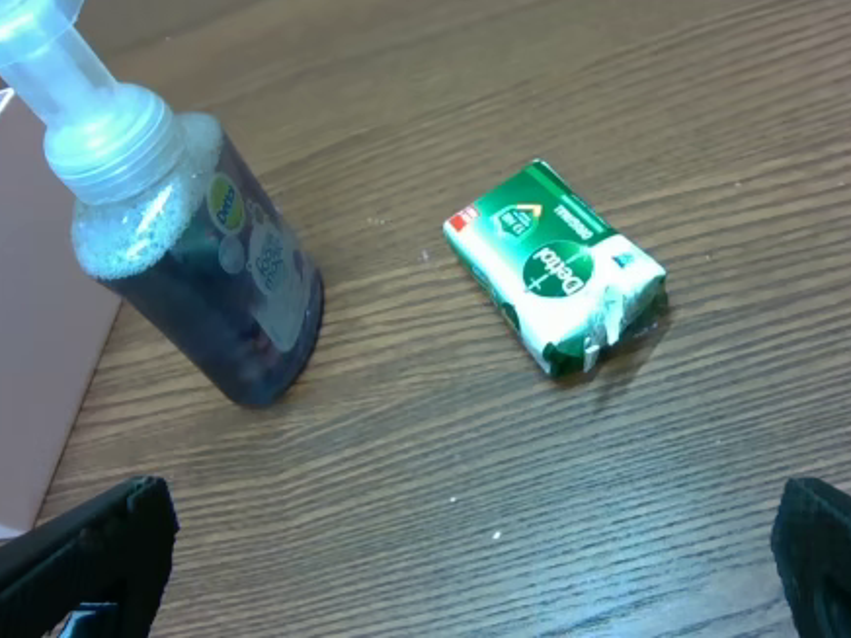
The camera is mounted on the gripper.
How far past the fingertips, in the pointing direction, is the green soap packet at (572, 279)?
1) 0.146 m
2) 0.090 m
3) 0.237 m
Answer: 1
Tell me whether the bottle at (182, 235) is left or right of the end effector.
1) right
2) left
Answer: 2
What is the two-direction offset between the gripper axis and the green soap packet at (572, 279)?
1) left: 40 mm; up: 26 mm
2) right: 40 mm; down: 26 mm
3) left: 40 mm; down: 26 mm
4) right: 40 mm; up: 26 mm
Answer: 2
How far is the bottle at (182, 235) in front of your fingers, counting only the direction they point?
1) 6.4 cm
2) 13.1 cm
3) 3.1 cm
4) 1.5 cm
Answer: 2
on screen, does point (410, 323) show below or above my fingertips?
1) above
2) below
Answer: 1
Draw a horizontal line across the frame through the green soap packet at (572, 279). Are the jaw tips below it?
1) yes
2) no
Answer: 1
